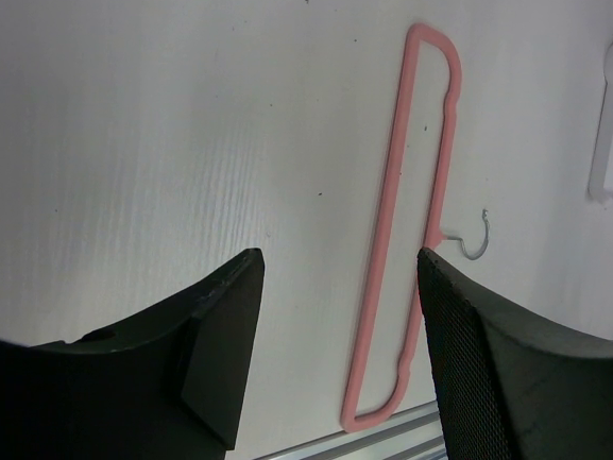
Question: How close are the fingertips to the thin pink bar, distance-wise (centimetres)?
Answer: about 25.2 cm

